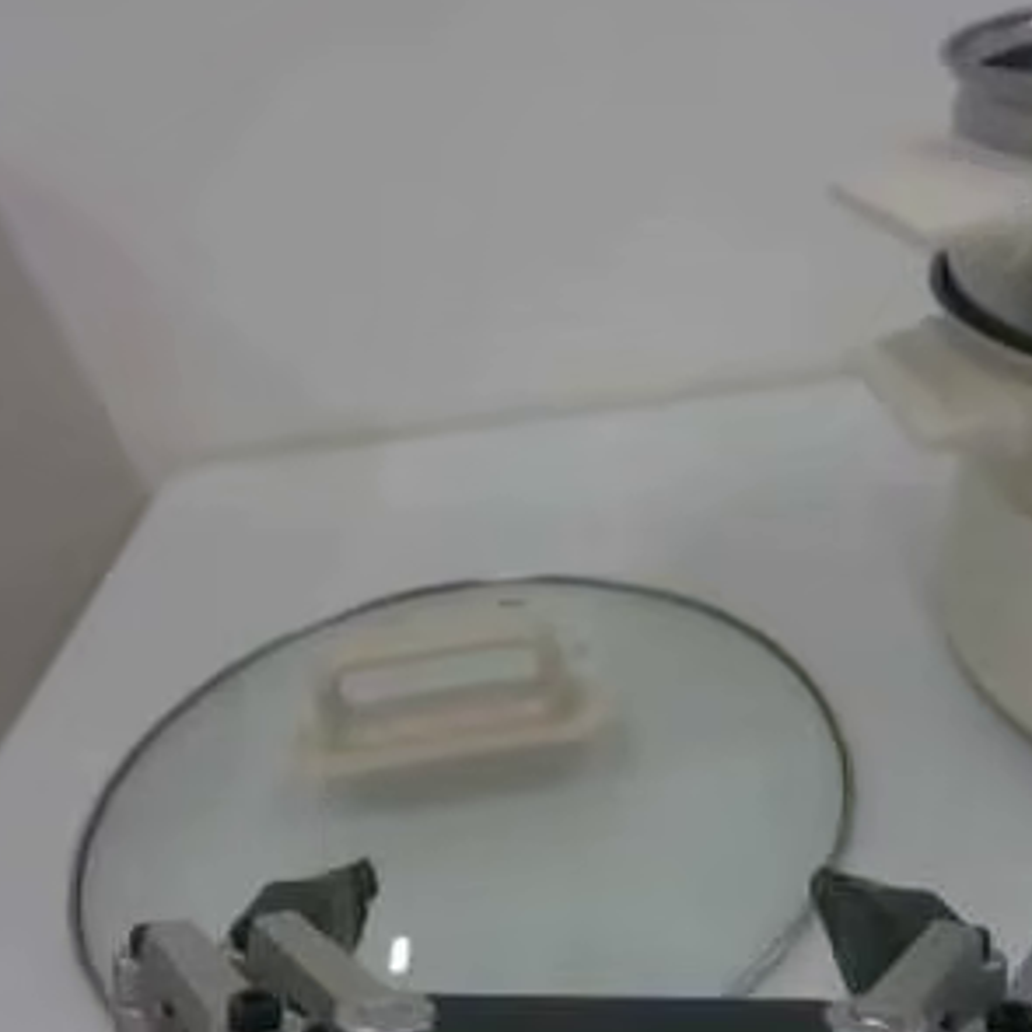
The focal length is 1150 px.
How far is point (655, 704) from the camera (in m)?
0.453
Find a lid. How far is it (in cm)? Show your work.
Pixel: (557, 743)
Endpoints: (115, 779), (853, 790)
Size in pixels = sqrt((853 - 115)**2 + (790 - 779)**2) = 738 px
Real size ~ 28.2 cm
Depth = focal length * real size / size in pixels = 1150 * 28.2 / 738 = 43.9 cm
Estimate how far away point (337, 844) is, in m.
0.408
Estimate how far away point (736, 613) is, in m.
0.505
